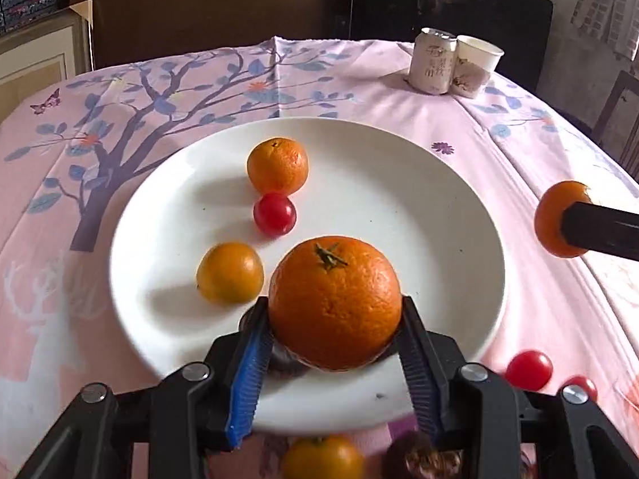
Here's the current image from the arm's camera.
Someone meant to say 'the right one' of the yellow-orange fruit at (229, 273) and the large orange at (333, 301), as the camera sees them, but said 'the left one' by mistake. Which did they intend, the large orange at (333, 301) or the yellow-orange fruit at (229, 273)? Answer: The large orange.
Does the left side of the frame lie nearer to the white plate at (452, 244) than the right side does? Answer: No.
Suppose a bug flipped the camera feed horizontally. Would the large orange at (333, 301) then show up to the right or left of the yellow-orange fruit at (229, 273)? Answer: Left.
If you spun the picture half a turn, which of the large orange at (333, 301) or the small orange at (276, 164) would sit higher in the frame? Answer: The large orange.
